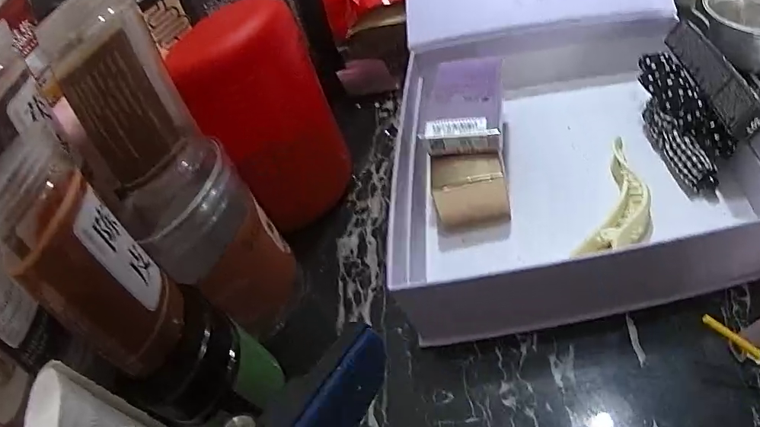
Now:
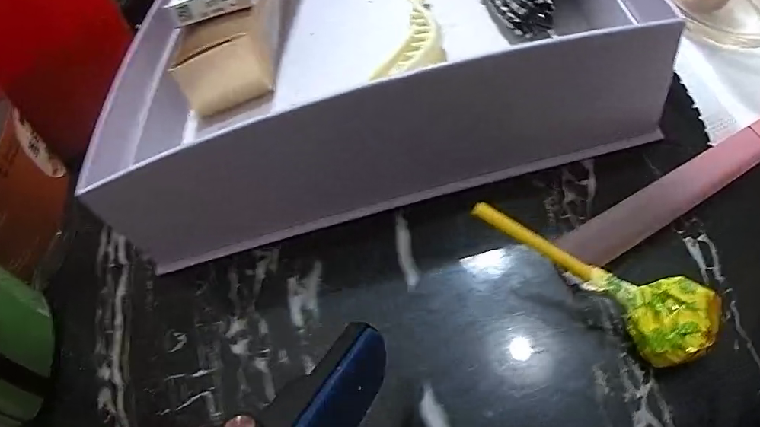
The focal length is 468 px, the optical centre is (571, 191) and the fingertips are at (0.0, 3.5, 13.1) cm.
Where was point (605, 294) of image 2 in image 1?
out of view
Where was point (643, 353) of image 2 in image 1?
out of view
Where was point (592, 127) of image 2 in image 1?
[751, 266]
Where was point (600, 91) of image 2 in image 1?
out of view
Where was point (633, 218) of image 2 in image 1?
out of view
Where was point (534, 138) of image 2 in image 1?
[717, 273]
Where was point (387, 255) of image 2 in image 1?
[622, 342]
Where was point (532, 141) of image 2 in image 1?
[715, 275]
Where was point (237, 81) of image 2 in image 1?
[484, 207]
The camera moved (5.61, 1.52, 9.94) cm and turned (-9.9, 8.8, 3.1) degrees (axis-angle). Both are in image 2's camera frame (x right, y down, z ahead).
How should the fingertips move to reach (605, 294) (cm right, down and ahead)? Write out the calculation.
Same point in image 1: out of view, so can't triangulate
Depth ≈ 14.8 cm
Right of the camera = (x - centre x) × depth / focal length = (605 - 571) × 14.8 / 468 = 1.1 cm
Down from the camera = (y - centre y) × depth / focal length = (294 - 191) × 14.8 / 468 = 3.3 cm
Offset = (right, down, depth) - fingertips = (1.1, 3.3, 14.8) - (0.0, 3.5, 13.1) = (1.1, -0.2, 1.7) cm
Between the fingers? no
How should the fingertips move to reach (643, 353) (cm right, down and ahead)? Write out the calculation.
Same point in image 1: out of view, so can't triangulate
Depth ≈ 12.7 cm
Right of the camera ≈ 2.1 cm
Down from the camera ≈ 4.6 cm
Offset = (right, down, depth) - fingertips = (2.1, 4.6, 12.7) - (0.0, 3.5, 13.1) = (2.1, 1.1, -0.4) cm
Between the fingers? maybe
